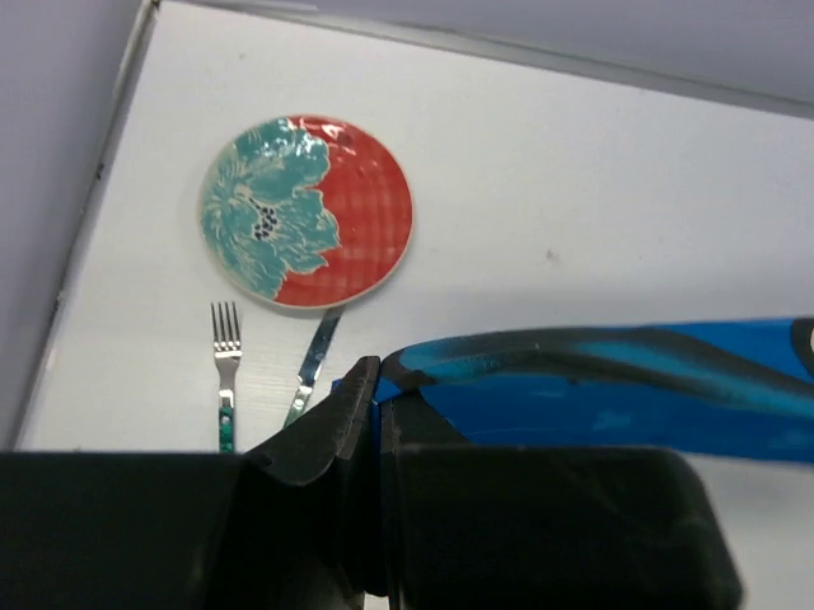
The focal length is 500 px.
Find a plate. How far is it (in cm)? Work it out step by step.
Pixel: (307, 206)
Edges: (199, 212), (412, 212)
Span in pixels = 412 - 199 = 213 px
True span ≈ 21.4 cm
Distance = focal length × true span / span in pixels = 500 × 21.4 / 213 = 50.2 cm
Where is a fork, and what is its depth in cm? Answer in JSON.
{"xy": [224, 314], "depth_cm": 48.5}
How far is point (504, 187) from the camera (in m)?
0.57
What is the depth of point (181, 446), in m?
0.45
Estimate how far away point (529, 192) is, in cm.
57.2
